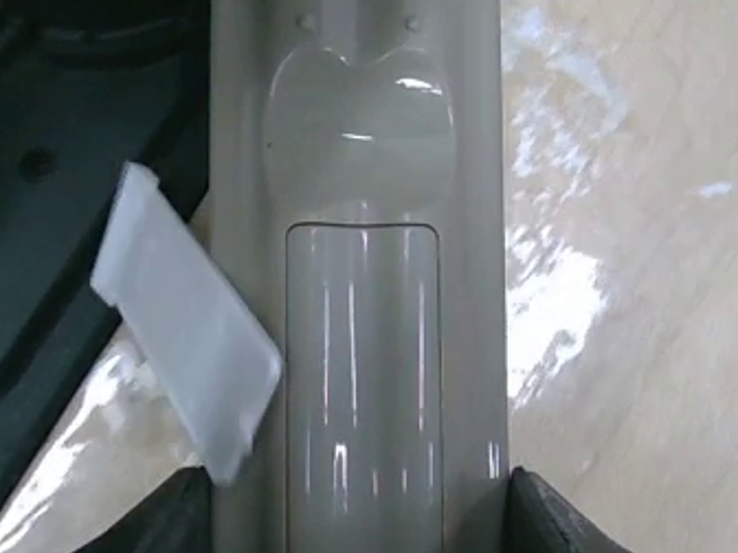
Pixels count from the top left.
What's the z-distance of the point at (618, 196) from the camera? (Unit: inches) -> 7.5 inches
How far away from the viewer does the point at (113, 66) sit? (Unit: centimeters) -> 17.2 centimeters
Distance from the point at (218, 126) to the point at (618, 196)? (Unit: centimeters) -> 9.1 centimeters
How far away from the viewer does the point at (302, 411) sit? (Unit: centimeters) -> 12.9 centimeters
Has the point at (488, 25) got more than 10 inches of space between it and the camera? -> no
